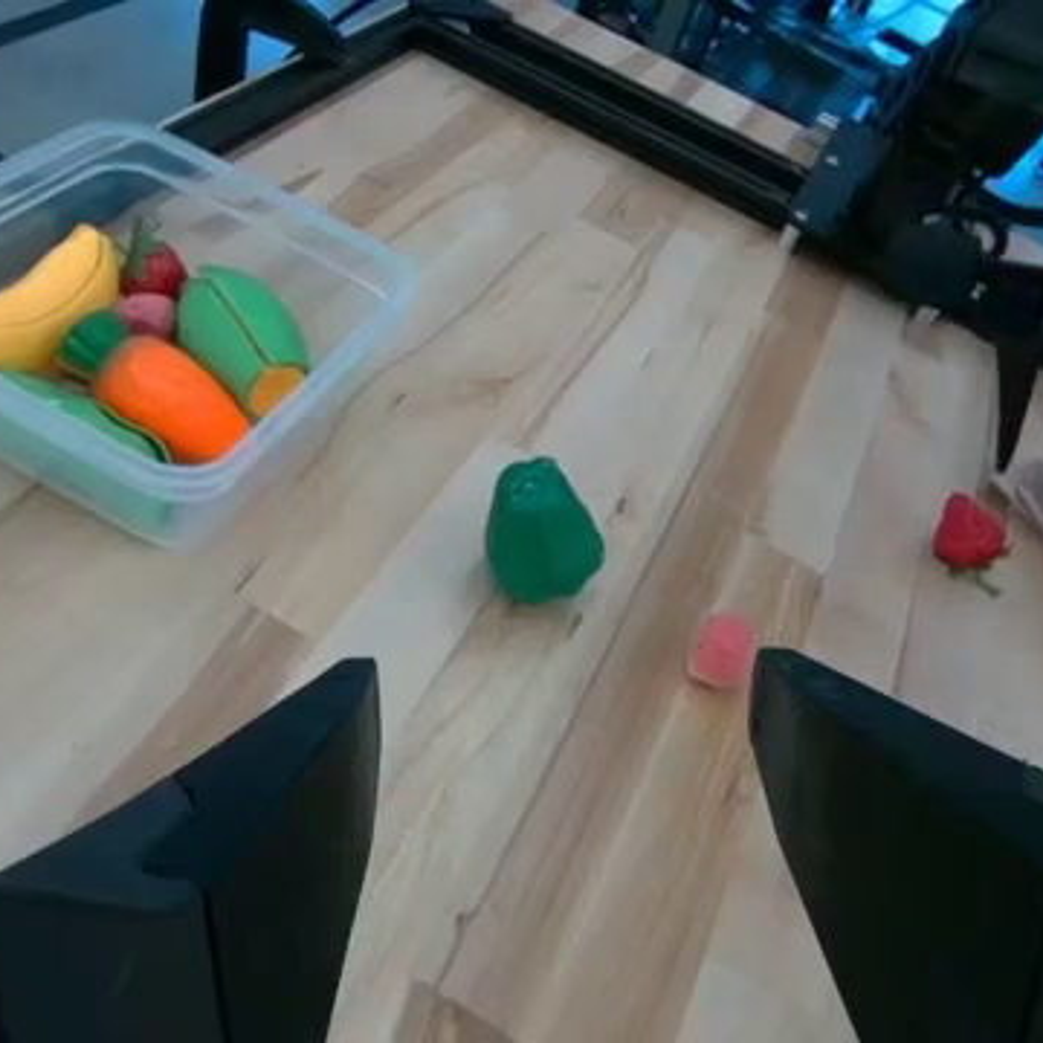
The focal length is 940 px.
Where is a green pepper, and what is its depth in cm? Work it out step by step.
Pixel: (543, 534)
Edge pixels: (523, 462), (557, 596)
Apparent size = √((557 − 523)² + (596 − 462)²) = 138 px
True size ≈ 5.6 cm
Distance from the camera = focal length × true size ÷ apparent size = 940 × 5.6 ÷ 138 = 38.1 cm
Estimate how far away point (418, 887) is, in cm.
31.3
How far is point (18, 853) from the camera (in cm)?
28.7
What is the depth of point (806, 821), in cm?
9.1
